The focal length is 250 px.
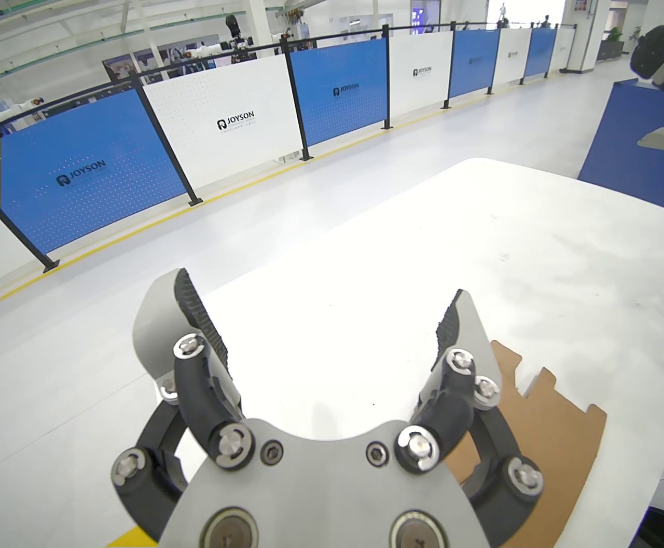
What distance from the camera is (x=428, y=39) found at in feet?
10.567

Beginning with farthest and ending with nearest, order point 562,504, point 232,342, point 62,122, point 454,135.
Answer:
point 454,135, point 62,122, point 232,342, point 562,504

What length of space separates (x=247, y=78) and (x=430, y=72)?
286.2 centimetres

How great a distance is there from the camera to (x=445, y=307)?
1.232 ft

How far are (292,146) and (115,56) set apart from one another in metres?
3.020

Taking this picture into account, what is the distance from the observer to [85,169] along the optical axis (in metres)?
1.870

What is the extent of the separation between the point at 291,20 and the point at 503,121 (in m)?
3.948

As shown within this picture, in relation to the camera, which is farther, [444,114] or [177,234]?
[444,114]

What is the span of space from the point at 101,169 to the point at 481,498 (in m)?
2.819

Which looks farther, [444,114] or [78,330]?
[444,114]

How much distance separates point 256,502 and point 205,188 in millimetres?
2926

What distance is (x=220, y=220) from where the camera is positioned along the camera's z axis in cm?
212.2

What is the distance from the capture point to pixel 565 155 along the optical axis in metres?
2.238

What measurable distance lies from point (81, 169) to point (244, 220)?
135.4 centimetres

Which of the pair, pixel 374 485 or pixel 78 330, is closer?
pixel 374 485

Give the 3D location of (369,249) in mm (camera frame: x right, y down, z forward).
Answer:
(95, -63, 506)

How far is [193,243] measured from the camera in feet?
6.345

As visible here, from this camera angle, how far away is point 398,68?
319.5cm

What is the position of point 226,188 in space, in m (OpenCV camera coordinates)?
(-1.023, -0.975, 2.594)

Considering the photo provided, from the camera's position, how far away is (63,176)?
70.98 inches

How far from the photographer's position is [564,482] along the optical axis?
0.660ft

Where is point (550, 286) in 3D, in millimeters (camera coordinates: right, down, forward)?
(355, 9, 370)

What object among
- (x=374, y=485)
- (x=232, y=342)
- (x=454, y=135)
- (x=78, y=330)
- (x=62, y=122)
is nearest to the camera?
(x=374, y=485)
